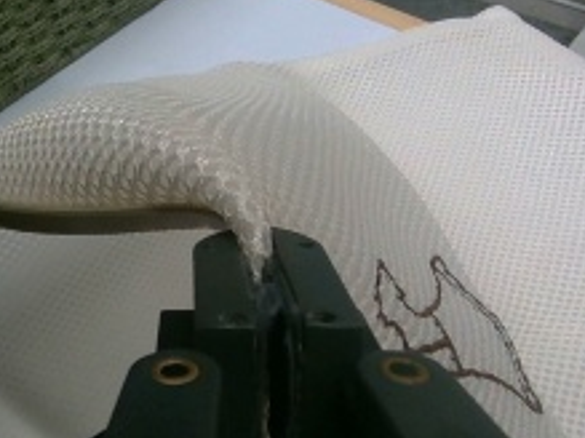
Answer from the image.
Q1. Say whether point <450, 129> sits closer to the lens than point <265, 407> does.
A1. No

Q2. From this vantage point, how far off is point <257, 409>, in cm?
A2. 7.9 cm

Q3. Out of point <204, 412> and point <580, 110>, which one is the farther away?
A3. Point <580, 110>

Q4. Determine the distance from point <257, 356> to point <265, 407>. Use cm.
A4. 0.9 cm

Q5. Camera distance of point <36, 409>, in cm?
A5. 22.1 cm

